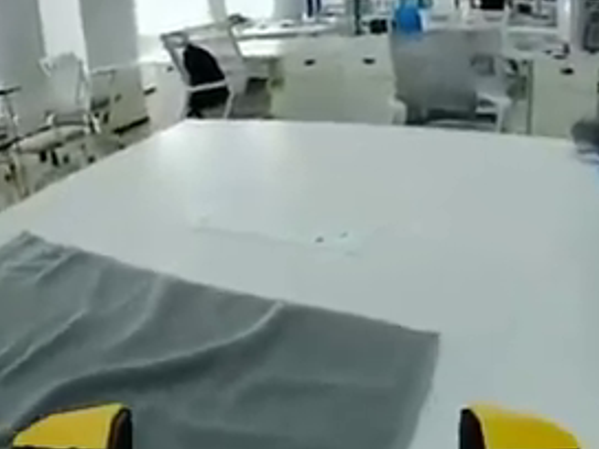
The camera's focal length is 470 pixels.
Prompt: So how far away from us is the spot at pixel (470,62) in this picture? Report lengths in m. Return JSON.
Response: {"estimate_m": 2.32}

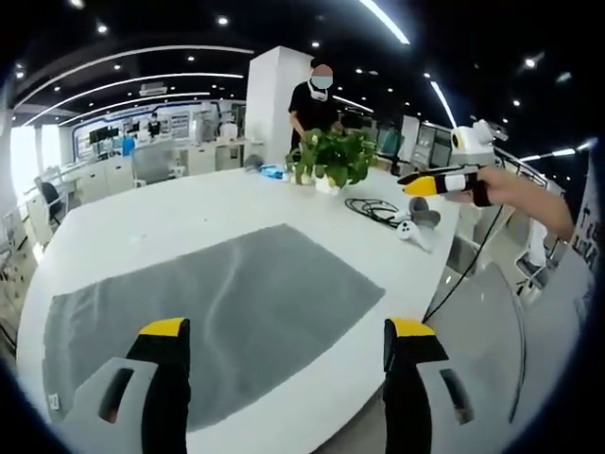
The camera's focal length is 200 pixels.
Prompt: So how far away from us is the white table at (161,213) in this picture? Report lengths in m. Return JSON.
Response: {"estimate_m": 0.58}

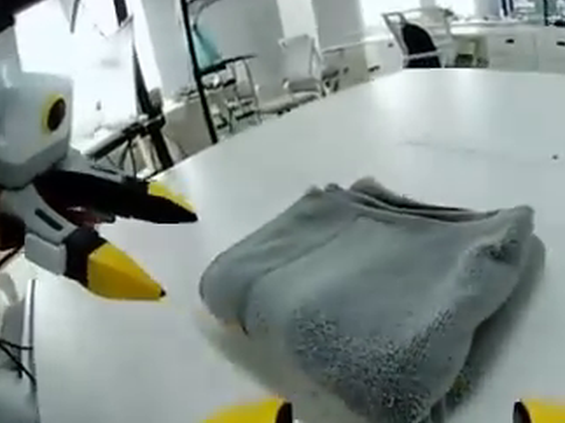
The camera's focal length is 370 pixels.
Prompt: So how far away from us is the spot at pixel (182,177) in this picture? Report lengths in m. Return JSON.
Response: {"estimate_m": 0.70}

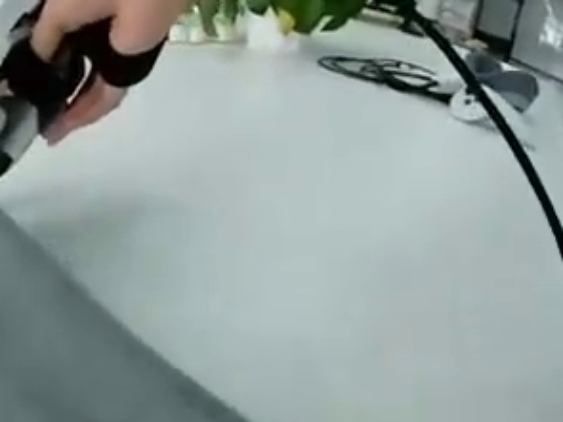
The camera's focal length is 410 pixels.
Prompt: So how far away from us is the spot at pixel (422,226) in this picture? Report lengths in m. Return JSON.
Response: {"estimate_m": 0.27}

